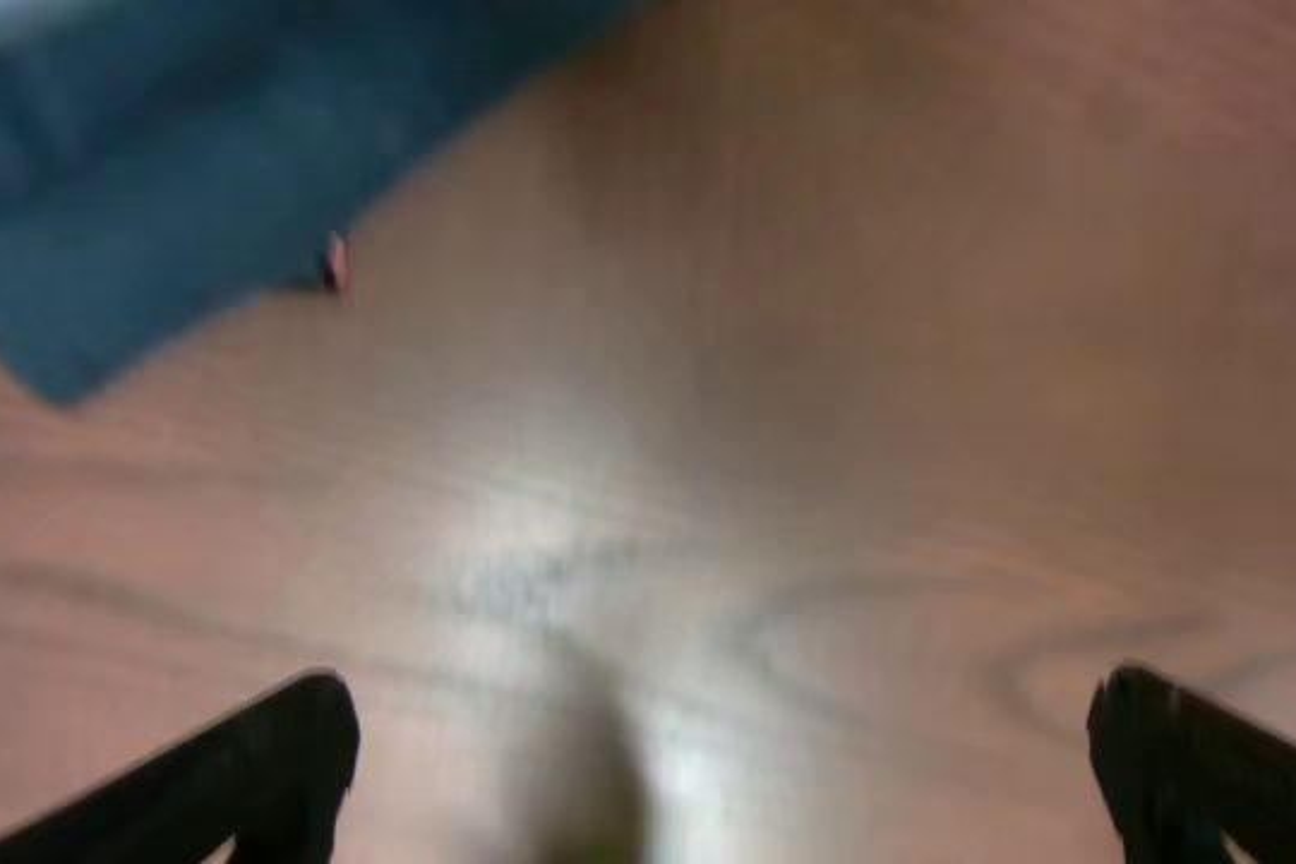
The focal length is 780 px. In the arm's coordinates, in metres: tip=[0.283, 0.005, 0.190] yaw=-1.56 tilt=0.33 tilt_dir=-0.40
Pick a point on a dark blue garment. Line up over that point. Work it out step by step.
Dark blue garment: pixel (183, 135)
Going straight down, the gripper lands at: (651, 441)
Offset right in the image: about -0.117 m
Offset up in the image: about 0.090 m
Image right, in the arm's axes = (cos(yaw), sin(yaw)) = (cos(-1.56), sin(-1.56)) = (0.011, -1.000)
Image up, in the arm's axes = (-sin(yaw), cos(yaw)) = (1.000, 0.011)
Move = offset right * image right + offset up * image up = -0.117 * (0.011, -1.000) + 0.090 * (1.000, 0.011) = (0.089, 0.118) m
Goal = tip + move = (0.283, 0.005) + (0.089, 0.118) = (0.372, 0.123) m
Length of the move = sqrt(0.089^2 + 0.118^2) = 0.148 m
Lined up before moving (within 0.02 m)? 0.148 >= 0.02, so no
